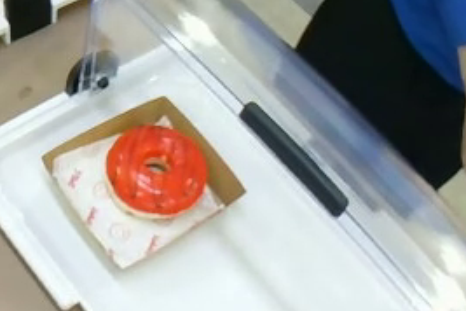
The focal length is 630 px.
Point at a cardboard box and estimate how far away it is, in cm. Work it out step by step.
Position in the image: (124, 252)
Endpoints: (78, 219), (202, 137)
Apparent size = √((202 - 78)² + (219 - 137)²) = 149 px
Physical size ≈ 13.9 cm
Depth = focal length × physical size / apparent size = 630 × 13.9 / 149 = 58.8 cm
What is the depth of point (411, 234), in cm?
39.5
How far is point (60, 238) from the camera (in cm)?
54.8
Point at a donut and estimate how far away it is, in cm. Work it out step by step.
Position in the image: (156, 165)
Endpoints: (107, 172), (206, 172)
Apparent size = 206 - 107 = 99 px
Physical size ≈ 9.0 cm
Depth = focal length × physical size / apparent size = 630 × 9.0 / 99 = 57.3 cm
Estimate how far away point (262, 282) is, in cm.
55.7
